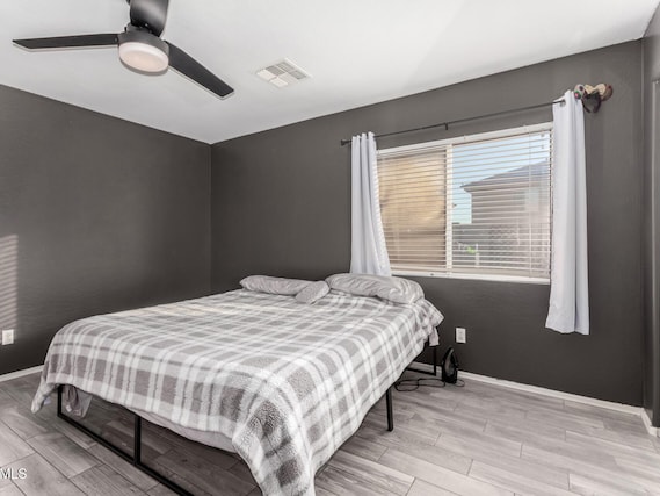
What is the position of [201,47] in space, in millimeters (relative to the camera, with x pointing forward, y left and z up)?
(2311, 863, 1340)

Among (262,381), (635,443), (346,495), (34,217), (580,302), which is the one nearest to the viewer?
(262,381)

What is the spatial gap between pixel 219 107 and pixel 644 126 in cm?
331

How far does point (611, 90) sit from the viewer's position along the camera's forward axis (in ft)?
8.03

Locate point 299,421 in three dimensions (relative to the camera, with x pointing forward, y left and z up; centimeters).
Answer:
(132, 12, -65)

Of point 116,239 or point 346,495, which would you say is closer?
point 346,495

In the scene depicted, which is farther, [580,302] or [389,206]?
[389,206]

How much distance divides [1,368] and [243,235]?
2.52 m

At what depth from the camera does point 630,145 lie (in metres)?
2.41

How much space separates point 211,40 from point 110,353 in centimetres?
198

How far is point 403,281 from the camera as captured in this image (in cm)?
288

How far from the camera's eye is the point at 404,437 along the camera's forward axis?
6.82 ft

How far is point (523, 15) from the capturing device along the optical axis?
2.14 m

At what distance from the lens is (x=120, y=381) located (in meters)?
1.70

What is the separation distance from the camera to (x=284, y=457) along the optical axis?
1243 millimetres

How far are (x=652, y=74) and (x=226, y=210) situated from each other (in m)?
4.00

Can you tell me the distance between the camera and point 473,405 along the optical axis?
2.47 meters

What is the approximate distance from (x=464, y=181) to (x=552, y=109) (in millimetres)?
760

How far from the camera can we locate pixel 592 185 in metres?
2.51

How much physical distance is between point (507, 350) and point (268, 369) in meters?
2.16

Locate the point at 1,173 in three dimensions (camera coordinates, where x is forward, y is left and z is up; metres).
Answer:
(2.80, 2.72, 0.62)

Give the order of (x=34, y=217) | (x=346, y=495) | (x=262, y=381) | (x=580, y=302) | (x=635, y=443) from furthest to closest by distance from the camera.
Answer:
(x=34, y=217)
(x=580, y=302)
(x=635, y=443)
(x=346, y=495)
(x=262, y=381)

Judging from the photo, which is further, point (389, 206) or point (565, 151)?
point (389, 206)
